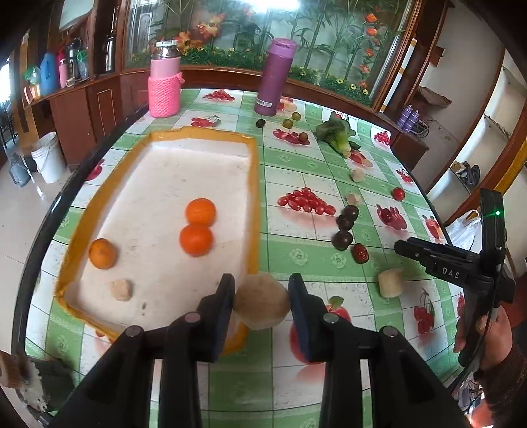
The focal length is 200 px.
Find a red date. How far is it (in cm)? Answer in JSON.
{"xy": [360, 254], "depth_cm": 24.4}
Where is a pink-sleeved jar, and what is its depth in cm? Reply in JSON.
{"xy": [164, 87], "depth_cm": 31.7}
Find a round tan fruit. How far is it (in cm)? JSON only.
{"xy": [262, 305], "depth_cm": 10.0}
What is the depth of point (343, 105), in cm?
110.2
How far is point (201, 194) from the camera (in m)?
0.261
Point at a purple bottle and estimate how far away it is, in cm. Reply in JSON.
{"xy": [275, 77], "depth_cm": 39.3}
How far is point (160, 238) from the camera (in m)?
0.209
